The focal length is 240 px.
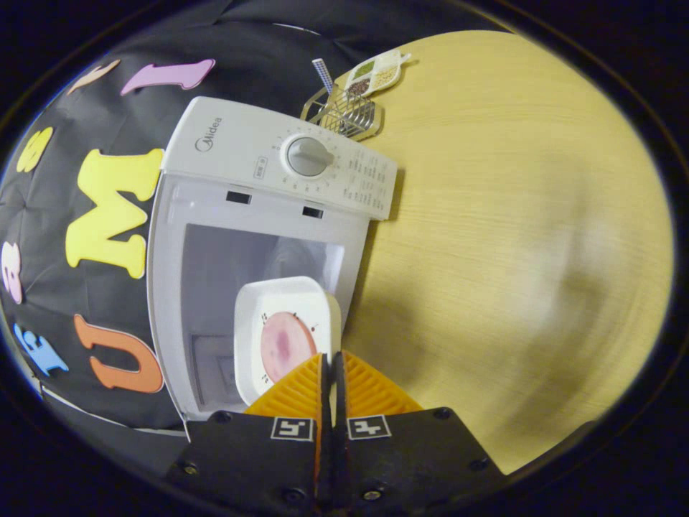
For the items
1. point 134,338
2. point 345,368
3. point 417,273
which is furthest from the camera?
point 134,338

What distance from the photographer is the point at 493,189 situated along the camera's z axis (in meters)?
0.18

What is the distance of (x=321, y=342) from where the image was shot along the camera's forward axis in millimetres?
157

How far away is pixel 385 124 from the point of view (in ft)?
0.98

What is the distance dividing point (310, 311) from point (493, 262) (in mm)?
168

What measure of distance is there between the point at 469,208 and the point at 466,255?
5.3 centimetres

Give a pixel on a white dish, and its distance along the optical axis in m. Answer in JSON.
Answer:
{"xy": [286, 286], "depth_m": 0.189}

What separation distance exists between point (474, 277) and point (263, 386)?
249 mm

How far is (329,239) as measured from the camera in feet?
0.85

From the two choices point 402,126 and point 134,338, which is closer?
point 402,126

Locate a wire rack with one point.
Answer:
(344, 115)

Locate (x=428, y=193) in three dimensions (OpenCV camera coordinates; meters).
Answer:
(0.096, -0.083, 0.239)

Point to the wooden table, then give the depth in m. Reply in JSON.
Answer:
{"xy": [507, 237], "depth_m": 0.166}

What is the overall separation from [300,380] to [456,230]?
0.660 ft

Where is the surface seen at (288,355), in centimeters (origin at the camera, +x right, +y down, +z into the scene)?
(-4.6, 9.4, 17.5)

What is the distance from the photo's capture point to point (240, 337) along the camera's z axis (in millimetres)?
236

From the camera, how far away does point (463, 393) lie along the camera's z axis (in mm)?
168

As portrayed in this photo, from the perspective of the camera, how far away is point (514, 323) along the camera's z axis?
0.15 meters

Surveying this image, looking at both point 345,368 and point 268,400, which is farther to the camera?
point 345,368

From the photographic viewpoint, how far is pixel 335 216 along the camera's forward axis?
0.836 ft
